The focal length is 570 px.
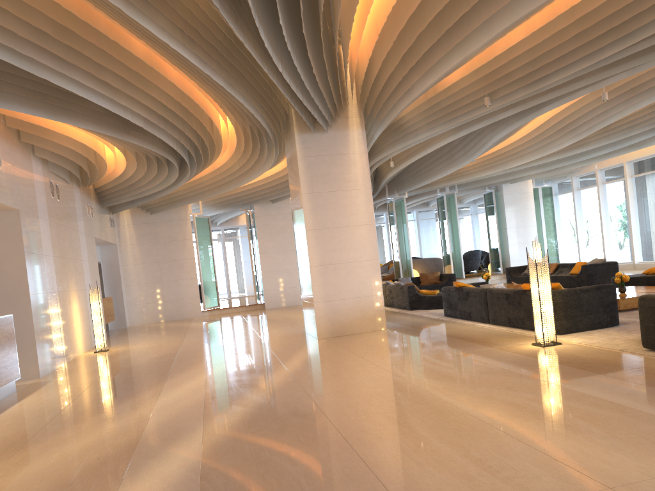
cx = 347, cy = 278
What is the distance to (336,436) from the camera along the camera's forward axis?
4114 millimetres

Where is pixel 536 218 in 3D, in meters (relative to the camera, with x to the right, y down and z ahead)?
(7.32, -2.32, 21.96)

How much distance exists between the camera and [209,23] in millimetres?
5924

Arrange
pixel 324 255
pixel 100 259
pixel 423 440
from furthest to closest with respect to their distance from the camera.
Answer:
1. pixel 100 259
2. pixel 324 255
3. pixel 423 440

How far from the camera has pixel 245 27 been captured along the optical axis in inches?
221

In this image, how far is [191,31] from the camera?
5702 mm

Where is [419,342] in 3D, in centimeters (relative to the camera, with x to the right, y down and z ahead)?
(103, 92, 809)

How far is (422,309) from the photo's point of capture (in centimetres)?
1278

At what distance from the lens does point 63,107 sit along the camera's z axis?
7.44m

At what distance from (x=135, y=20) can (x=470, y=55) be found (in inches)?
163

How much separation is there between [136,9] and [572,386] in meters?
4.91

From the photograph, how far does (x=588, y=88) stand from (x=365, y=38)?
12.5 feet

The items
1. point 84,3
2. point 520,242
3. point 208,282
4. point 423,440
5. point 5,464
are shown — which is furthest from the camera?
point 520,242

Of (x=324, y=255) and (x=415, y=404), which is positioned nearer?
(x=415, y=404)

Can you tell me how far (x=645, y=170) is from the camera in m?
17.8

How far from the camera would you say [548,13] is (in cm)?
695

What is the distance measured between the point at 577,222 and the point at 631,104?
10995mm

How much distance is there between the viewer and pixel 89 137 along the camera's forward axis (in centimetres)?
1062

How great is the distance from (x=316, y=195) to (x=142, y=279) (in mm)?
10732

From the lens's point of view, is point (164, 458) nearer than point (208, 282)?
Yes

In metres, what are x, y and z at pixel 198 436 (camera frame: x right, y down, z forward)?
(-1.18, 1.26, 4.51)

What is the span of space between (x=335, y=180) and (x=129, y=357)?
15.9ft

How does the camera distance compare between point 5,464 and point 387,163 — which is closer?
point 5,464
